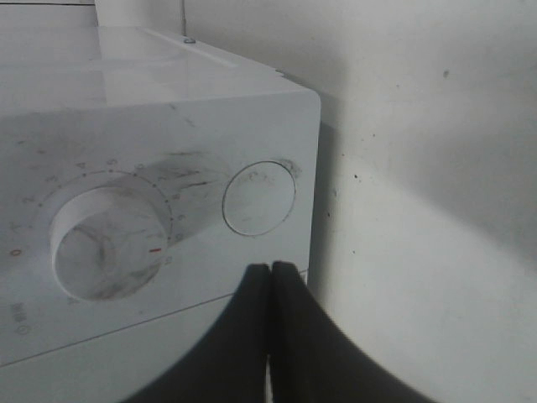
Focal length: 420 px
In camera coordinates, the round button at pixel [258, 197] has a depth of 18.4 centimeters.
The width across the round button at pixel [258, 197] works out to 3.6 centimeters.
